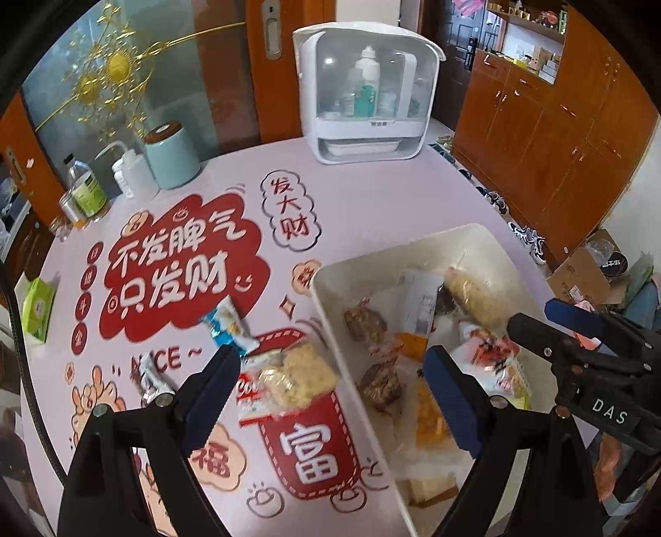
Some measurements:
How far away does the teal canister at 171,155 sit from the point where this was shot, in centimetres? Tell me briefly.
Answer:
The teal canister at 171,155 lies at roughly 40.2 cm from the camera.
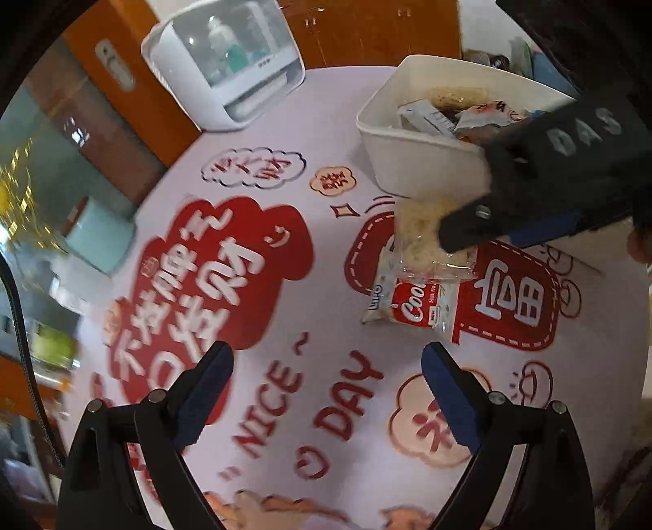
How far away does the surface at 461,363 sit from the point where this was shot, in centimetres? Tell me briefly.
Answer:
The surface at 461,363 lies at roughly 16.4 cm from the camera.
